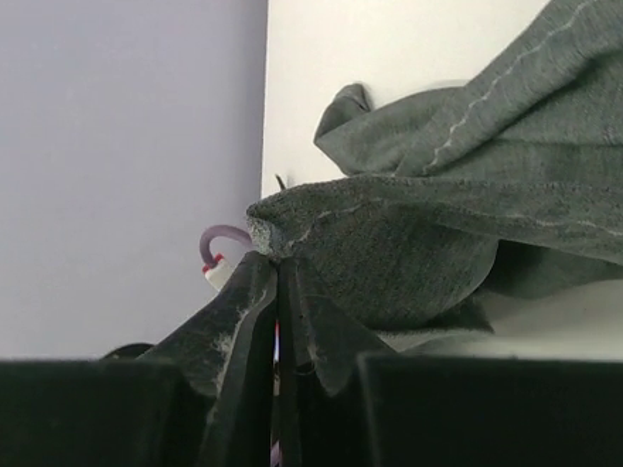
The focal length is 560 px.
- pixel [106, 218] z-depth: 30.8 in
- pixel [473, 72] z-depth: 15.4 in
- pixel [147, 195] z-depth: 31.4 in
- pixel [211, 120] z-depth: 31.7 in
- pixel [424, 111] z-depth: 16.3 in
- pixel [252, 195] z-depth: 34.0 in
